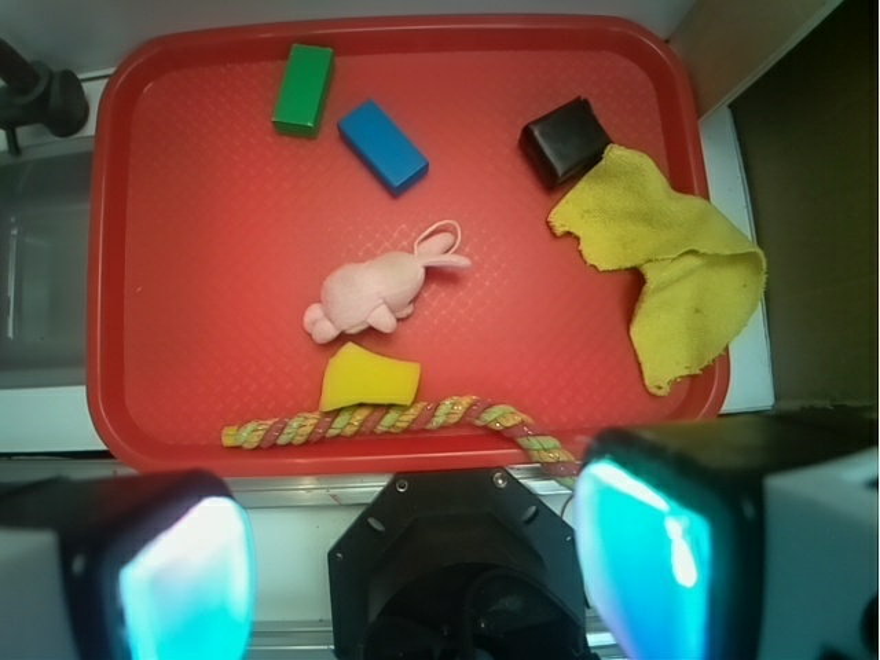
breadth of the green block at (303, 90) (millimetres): 30
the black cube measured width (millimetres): 50
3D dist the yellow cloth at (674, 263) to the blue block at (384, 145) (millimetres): 198
